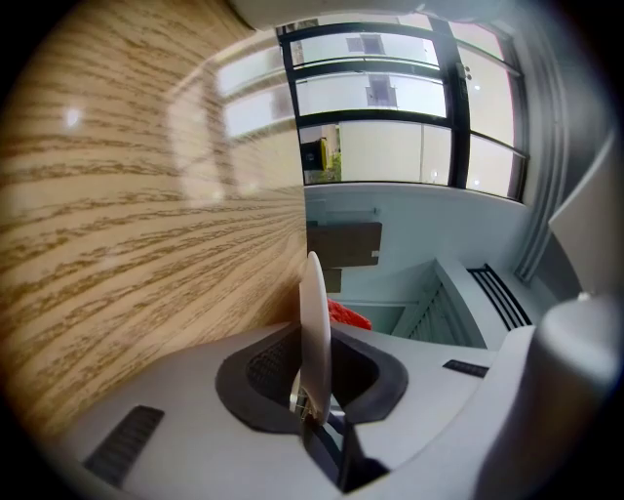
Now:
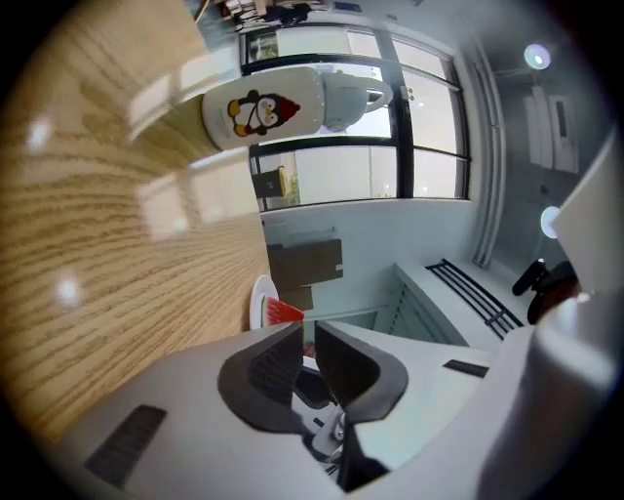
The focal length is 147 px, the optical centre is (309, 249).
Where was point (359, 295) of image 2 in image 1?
[390, 286]
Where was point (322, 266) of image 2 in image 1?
[357, 250]
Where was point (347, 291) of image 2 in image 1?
[379, 280]
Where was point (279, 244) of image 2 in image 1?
[314, 221]
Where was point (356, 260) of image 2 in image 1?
[395, 249]
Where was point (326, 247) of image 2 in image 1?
[364, 230]
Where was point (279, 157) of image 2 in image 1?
[320, 128]
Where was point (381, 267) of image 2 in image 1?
[420, 260]
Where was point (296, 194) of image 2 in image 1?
[337, 171]
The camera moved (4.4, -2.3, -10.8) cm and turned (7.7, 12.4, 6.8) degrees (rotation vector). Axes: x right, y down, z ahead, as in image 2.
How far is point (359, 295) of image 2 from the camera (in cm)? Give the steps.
Same point in image 1: (390, 286)
Lens distortion: too large to triangulate
Depth: about 269.2 cm
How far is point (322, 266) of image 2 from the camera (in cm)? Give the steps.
Same point in image 1: (357, 250)
Lens distortion: small
With the camera's turn undone = (357, 250) rotated by (-7.7, -12.4, -6.8) degrees = (325, 266)
Disparity in x = 325 - 322 = 3 px, too small to triangulate
Depth: about 217.0 cm
